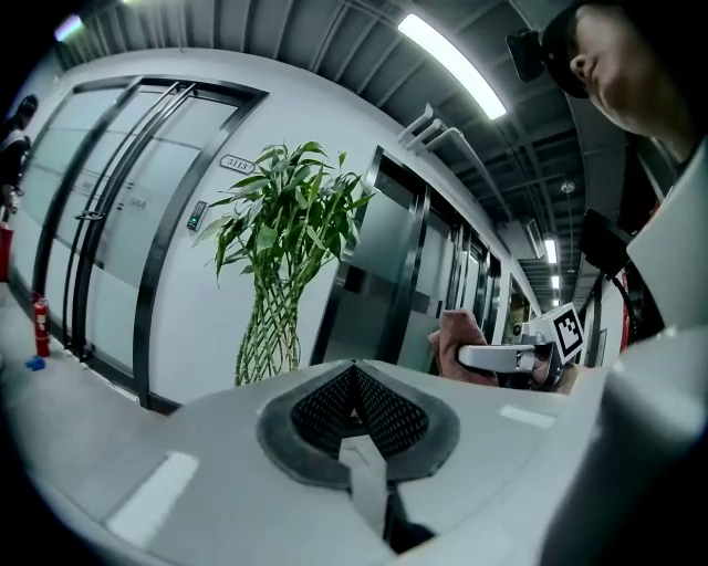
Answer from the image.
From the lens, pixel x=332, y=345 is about 1.178 m away.
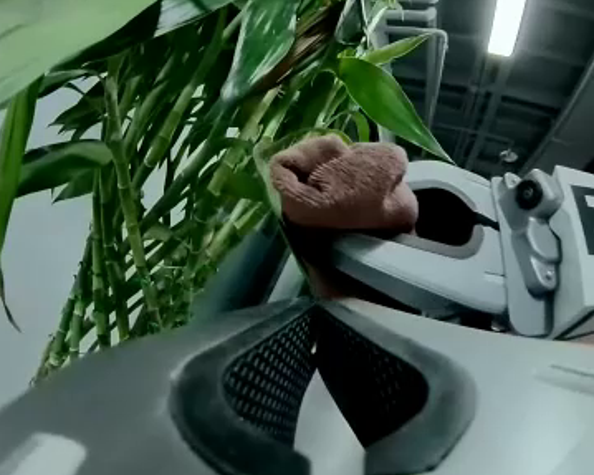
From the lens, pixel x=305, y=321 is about 0.106 m away.
